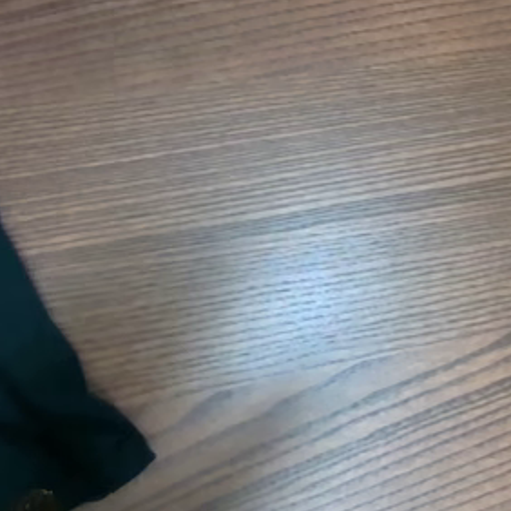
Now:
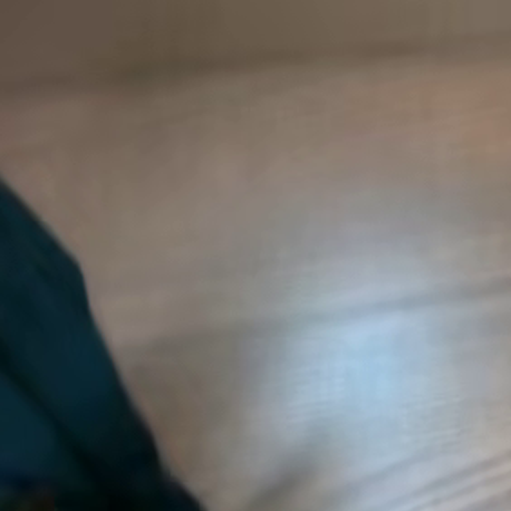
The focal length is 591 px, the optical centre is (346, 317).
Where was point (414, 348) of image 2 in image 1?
[351, 260]
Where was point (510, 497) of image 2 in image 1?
[446, 407]
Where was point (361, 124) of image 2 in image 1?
[295, 19]
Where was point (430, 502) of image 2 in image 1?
[367, 414]
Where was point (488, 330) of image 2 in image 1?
[426, 242]
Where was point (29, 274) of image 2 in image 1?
out of view
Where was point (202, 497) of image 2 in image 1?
[133, 414]
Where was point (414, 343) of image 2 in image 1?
[351, 255]
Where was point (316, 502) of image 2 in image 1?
[252, 417]
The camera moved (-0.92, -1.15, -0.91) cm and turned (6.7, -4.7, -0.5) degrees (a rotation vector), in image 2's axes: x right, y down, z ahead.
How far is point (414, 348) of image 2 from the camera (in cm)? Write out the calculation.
In image 1: (351, 260)
Lens distortion: small
Corrected for the turn = (351, 260) rotated by (-6.7, 4.7, 0.5) degrees = (400, 329)
Disparity in y = 329 − 348 = -19 px
Pixels from centre = 329 − 317 = 12 px
Depth = (focal length × move down − pixels from centre × move ahead) / disparity = (591 × (-1.15) − 12 × (-0.91)) / (-19) = (-679.65 − (-10.92)) / (-19) = -668.73 / (-19) = 35.2 cm
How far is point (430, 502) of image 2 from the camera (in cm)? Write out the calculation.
In image 1: (367, 414)
Lens distortion: small
Corrected for the turn = (367, 414) rotated by (-6.7, 4.7, 0.5) degrees = (416, 488)
Disparity in x = 416 − 430 = -14 px
Pixels from centre = 416 − 346 = 70 px
Depth = (focal length × move right − pixels from centre × move ahead) / disparity = (591 × (-0.92) − 70 × (-0.91)) / (-14) = (-543.72 − (-63.7)) / (-14) = -480.02 / (-14) = 34.3 cm
